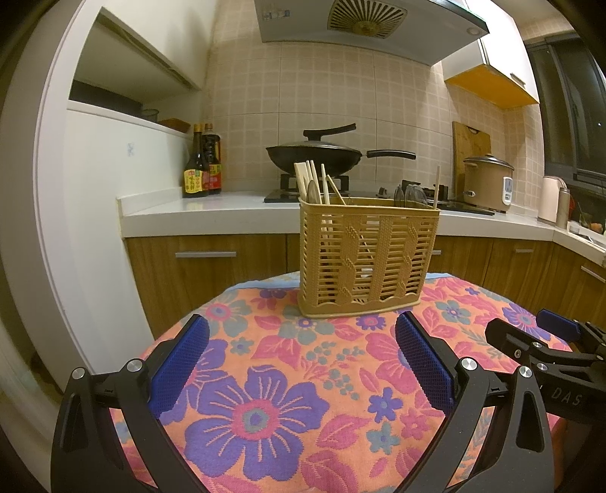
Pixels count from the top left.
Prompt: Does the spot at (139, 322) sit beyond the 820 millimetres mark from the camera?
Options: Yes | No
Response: No

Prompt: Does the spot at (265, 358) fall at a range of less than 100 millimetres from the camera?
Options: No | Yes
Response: No

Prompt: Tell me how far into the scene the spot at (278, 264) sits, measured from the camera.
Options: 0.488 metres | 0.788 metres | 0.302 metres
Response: 0.488 metres

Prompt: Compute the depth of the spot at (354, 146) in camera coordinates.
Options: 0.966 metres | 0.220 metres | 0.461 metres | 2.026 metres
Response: 0.966 metres

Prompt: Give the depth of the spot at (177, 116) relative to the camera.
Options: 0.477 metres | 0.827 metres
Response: 0.827 metres

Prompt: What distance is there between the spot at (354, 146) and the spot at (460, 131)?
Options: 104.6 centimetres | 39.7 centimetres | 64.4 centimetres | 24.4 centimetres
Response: 64.4 centimetres

